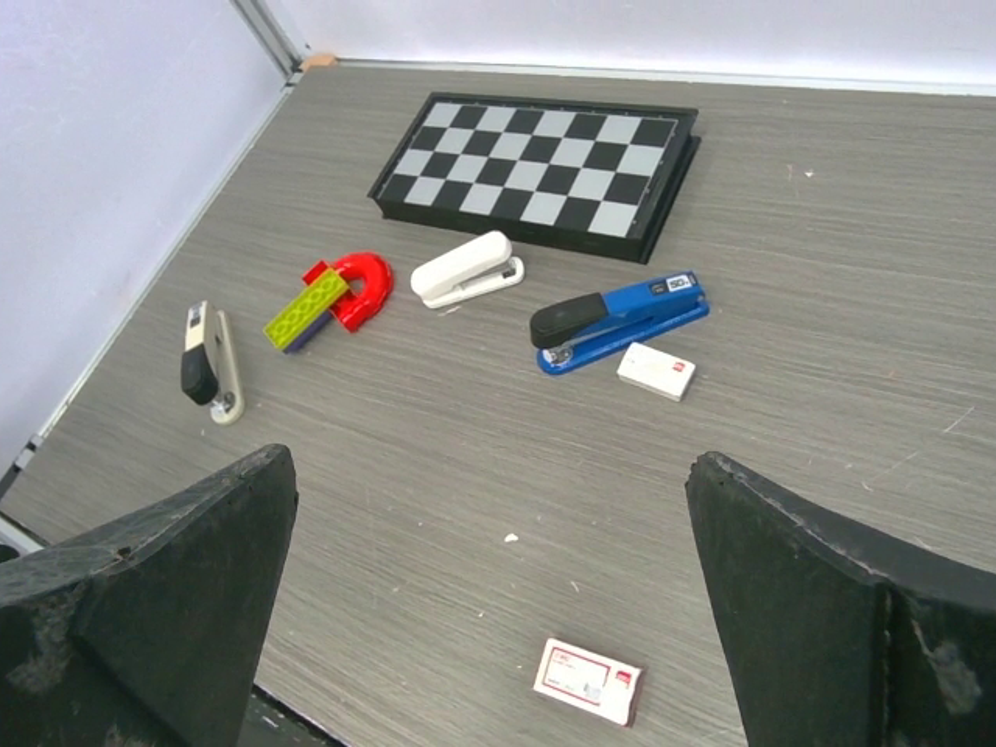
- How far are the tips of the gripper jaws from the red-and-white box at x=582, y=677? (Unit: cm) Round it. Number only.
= 36
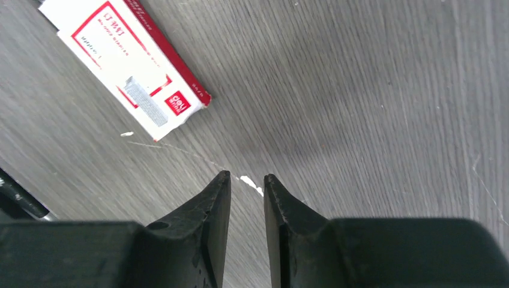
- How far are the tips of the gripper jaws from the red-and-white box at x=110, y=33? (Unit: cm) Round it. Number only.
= 10
